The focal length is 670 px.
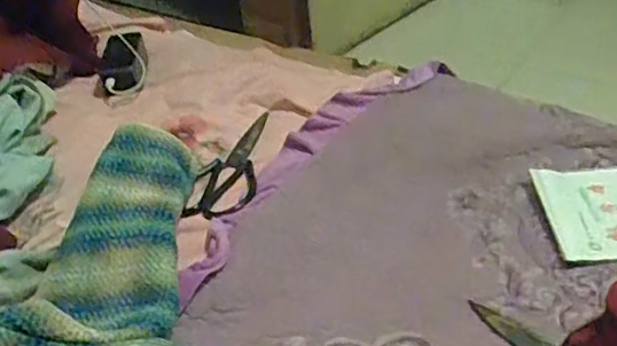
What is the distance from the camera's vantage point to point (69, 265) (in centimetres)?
66.7

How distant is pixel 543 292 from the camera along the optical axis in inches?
25.34

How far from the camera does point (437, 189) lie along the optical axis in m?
0.775

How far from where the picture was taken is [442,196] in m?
0.766

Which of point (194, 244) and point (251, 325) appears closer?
point (251, 325)

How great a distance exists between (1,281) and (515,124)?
0.625 meters

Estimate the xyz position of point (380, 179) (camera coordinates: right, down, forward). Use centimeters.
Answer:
(8.4, 0.8, 78.7)

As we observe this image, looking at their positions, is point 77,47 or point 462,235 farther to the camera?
point 77,47

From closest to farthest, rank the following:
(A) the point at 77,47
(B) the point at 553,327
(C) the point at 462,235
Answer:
(B) the point at 553,327 < (C) the point at 462,235 < (A) the point at 77,47

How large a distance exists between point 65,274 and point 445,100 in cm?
52.9

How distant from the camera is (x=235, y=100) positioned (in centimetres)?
96.5

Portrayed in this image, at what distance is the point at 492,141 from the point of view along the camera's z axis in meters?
0.824

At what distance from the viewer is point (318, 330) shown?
63.6 centimetres

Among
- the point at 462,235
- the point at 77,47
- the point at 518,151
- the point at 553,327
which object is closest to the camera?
the point at 553,327

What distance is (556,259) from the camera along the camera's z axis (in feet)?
2.210

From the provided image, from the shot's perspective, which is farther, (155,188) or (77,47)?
(77,47)

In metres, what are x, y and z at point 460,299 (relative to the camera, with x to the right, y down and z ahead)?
(0.147, 0.123, 0.644)

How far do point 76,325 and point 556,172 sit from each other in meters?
0.544

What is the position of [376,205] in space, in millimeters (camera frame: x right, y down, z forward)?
(77, 37, 754)

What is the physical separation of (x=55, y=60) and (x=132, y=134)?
36.0 cm

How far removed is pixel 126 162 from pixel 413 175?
0.329 m

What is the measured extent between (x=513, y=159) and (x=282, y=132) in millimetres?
293

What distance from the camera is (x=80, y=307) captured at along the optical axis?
63.7cm
